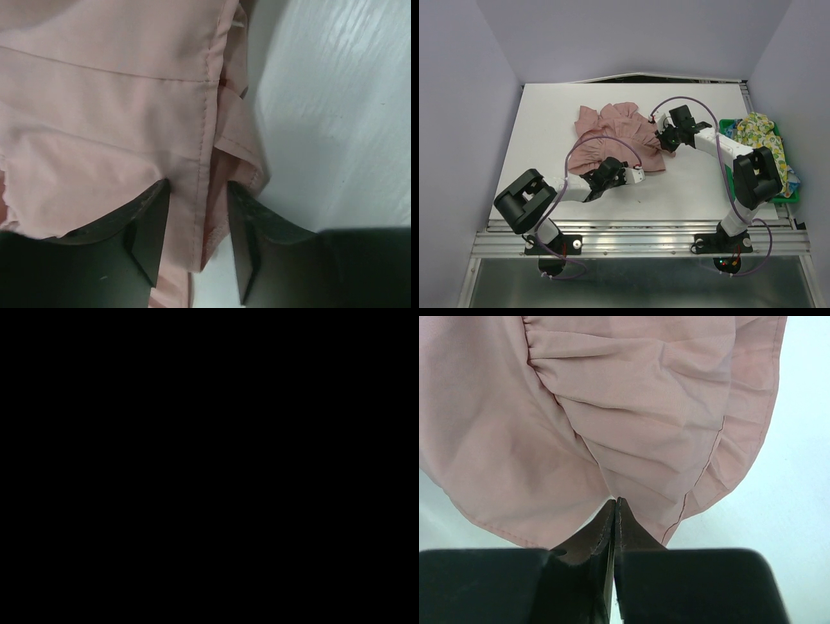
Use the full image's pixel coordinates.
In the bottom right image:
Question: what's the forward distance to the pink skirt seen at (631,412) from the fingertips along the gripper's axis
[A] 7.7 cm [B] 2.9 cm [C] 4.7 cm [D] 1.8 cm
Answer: [B]

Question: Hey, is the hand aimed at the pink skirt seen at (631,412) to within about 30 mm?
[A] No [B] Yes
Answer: [A]

